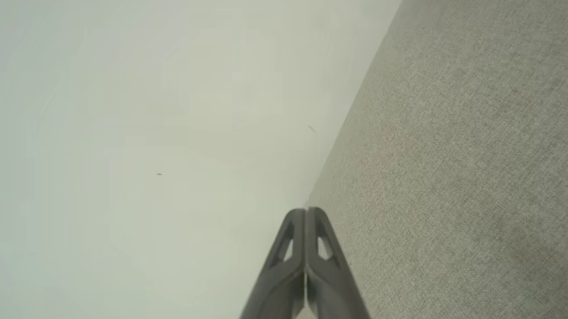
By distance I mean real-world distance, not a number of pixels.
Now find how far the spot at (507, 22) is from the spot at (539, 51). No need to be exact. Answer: 45 millimetres
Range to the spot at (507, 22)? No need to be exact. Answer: 209 millimetres
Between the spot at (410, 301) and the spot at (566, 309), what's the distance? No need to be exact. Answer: 95 millimetres
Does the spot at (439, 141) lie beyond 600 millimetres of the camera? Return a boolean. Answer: false
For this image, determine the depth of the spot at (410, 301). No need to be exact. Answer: 196 millimetres
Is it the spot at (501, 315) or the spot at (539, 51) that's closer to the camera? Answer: the spot at (501, 315)
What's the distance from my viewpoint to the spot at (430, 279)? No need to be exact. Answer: 187 millimetres
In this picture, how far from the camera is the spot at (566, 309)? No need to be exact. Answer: 113 millimetres
